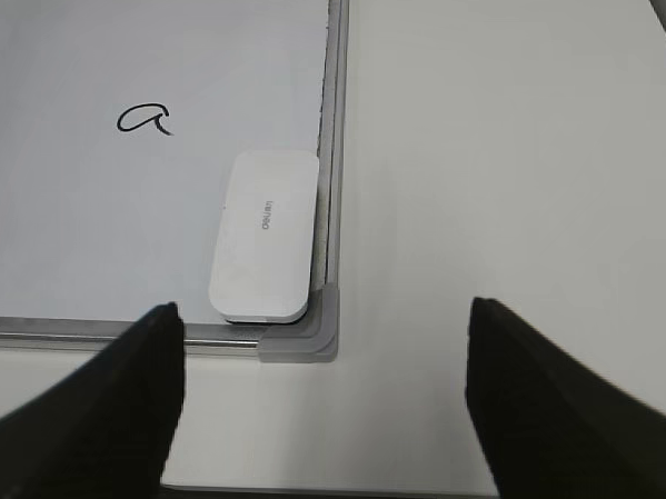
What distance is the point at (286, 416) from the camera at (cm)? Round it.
about 34 cm
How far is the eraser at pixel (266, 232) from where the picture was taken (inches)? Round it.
about 15 in
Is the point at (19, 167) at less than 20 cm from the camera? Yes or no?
no
